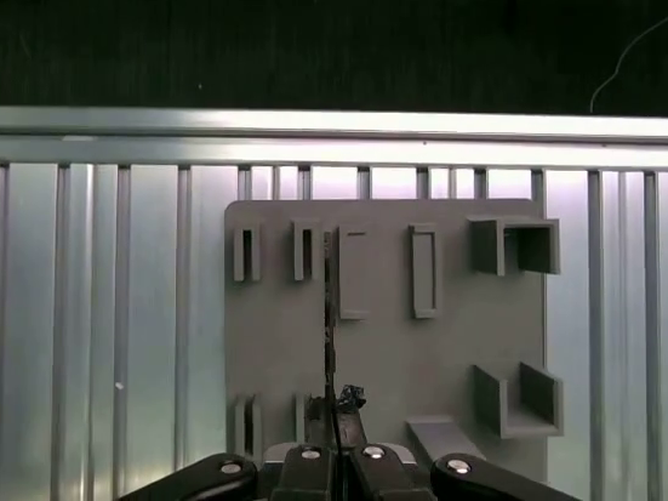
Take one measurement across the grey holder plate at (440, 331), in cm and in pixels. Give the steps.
Physical span ≈ 20.9 cm
Edge pixels: (226, 339), (543, 339)
Span in the image = 543 − 226 = 317 px
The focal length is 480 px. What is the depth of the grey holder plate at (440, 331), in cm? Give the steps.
Distance from the camera = focal length × physical span / span in the image = 480 × 20.9 / 317 = 31.6 cm
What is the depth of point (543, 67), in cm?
117.3
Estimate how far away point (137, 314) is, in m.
0.31
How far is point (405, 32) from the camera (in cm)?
115.6
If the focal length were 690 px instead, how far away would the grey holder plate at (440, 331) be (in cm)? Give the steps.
Distance from the camera = focal length × physical span / span in the image = 690 × 20.9 / 317 = 45.5 cm
